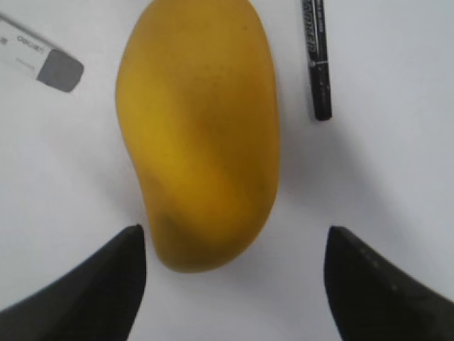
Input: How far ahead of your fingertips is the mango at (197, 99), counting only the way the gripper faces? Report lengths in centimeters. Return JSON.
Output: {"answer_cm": 1.6}
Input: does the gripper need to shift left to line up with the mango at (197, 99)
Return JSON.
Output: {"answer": true}
